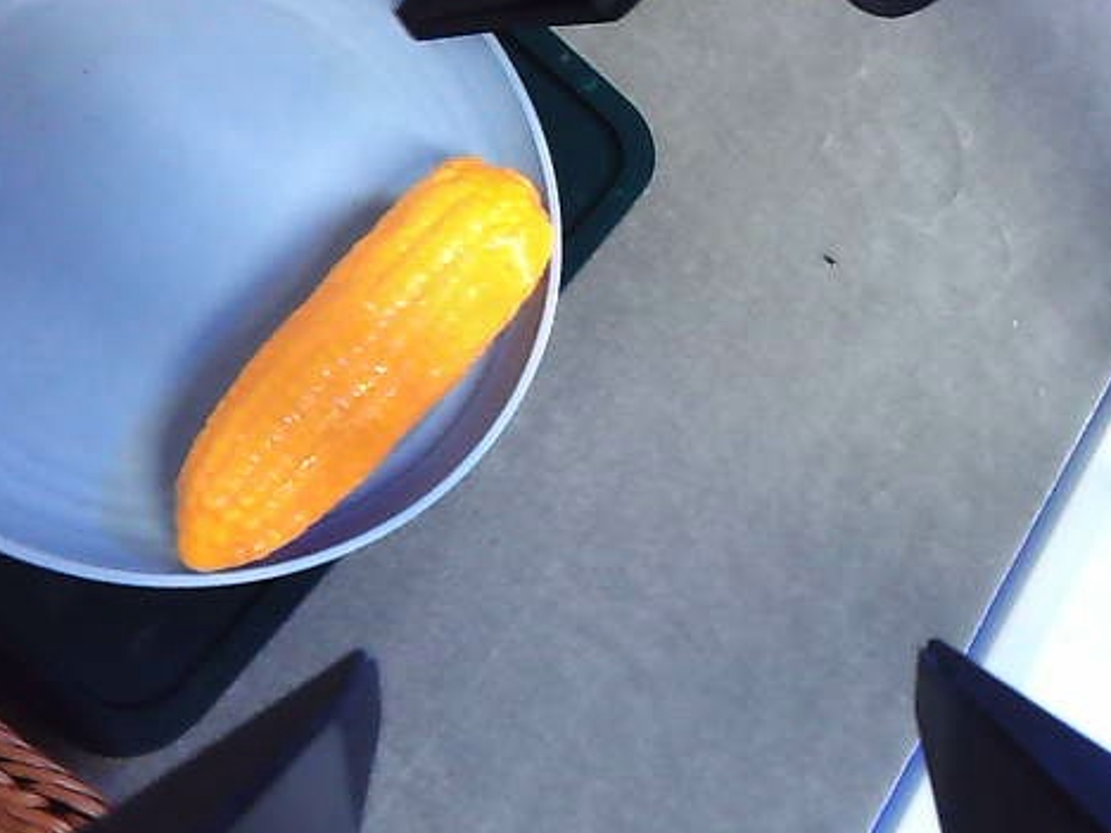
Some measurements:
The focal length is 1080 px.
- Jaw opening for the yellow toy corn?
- Approximately 4.5 cm
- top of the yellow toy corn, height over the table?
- Approximately 6.0 cm
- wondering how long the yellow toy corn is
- Approximately 14.5 cm
